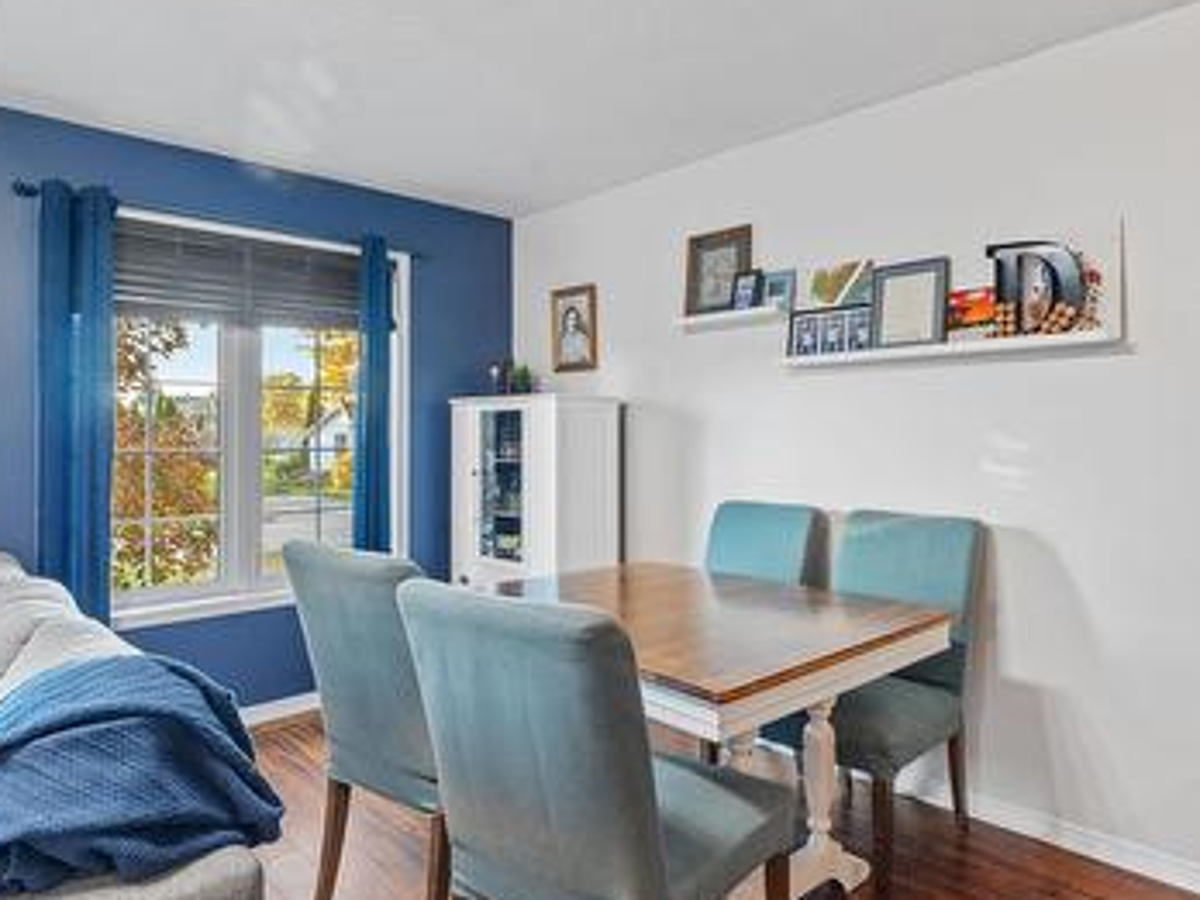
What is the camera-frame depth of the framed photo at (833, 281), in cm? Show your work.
Opposite edges: (795, 290), (871, 277)
Actual size parallel to the image plane ≈ 28.0 cm
Apparent size = √((871 − 795)² + (290 − 277)²) = 77 px
Focal length ≈ 850 px
Depth = focal length × actual size ÷ apparent size = 850 × 28.0 ÷ 77 = 309.1 cm
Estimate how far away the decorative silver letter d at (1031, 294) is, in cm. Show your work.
Opposite edges: (993, 287), (1088, 287)
Actual size parallel to the image plane ≈ 29.0 cm
Apparent size = 1088 − 993 = 95 px
Depth = focal length × actual size ÷ apparent size = 850 × 29.0 ÷ 95 = 259.5 cm
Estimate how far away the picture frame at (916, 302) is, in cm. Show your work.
Opposite edges: (911, 260), (911, 346)
Actual size parallel to the image plane ≈ 29.1 cm
Apparent size = 346 − 260 = 86 px
Depth = focal length × actual size ÷ apparent size = 850 × 29.1 ÷ 86 = 287.6 cm
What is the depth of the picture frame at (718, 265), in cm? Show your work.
Opposite edges: (718, 228), (718, 312)
Actual size parallel to the image plane ≈ 34.5 cm
Apparent size = 312 − 228 = 84 px
Depth = focal length × actual size ÷ apparent size = 850 × 34.5 ÷ 84 = 349.1 cm
